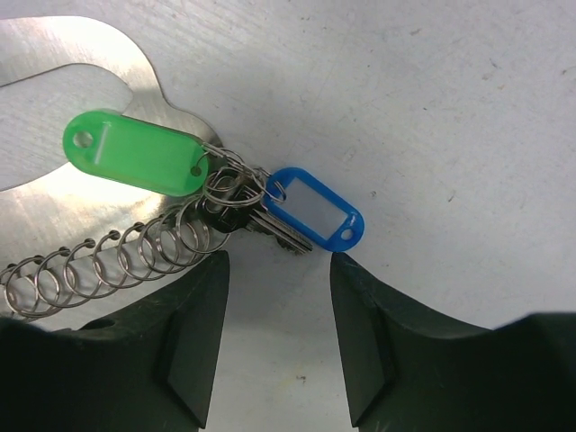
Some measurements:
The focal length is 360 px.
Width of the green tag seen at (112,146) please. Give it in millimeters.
approx. 22 mm
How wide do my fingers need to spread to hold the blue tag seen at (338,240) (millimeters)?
approx. 22 mm
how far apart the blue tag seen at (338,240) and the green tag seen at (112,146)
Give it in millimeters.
approx. 95 mm
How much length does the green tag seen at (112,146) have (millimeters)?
approx. 49 mm
